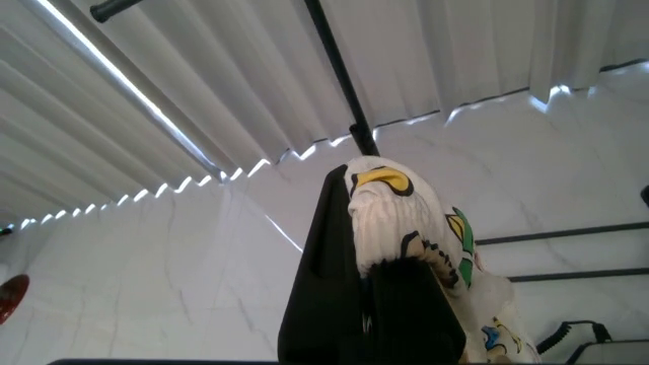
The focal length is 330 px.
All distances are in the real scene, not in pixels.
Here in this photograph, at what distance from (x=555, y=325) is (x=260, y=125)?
4.756 ft

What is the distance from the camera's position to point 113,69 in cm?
144.0

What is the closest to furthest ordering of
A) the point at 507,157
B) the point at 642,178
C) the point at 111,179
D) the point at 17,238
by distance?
the point at 642,178 → the point at 507,157 → the point at 111,179 → the point at 17,238

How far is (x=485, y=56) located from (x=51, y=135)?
2260 mm

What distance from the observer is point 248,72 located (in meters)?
1.456

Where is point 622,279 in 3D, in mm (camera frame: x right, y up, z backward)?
(877, -281, -958)

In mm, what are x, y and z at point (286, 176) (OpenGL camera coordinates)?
(-196, 36, -1801)

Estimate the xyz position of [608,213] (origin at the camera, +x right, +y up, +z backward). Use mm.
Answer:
(941, -98, -1074)

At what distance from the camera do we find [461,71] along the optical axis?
1.408 m

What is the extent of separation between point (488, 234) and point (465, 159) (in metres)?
0.363

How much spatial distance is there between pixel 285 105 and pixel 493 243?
1.089m

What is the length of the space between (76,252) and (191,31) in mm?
1795

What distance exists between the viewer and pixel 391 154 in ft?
5.137

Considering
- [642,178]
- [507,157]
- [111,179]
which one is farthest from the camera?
[111,179]

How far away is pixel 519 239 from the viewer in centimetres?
112.9

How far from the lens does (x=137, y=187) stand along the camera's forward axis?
7.256 feet

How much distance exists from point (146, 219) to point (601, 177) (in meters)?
2.318

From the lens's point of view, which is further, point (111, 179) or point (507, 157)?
point (111, 179)

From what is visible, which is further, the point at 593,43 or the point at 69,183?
the point at 69,183

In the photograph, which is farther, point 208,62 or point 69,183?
point 69,183

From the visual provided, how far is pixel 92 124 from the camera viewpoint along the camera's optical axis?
5.753ft

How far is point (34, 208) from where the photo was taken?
99.00 inches

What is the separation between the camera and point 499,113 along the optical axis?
58.06 inches
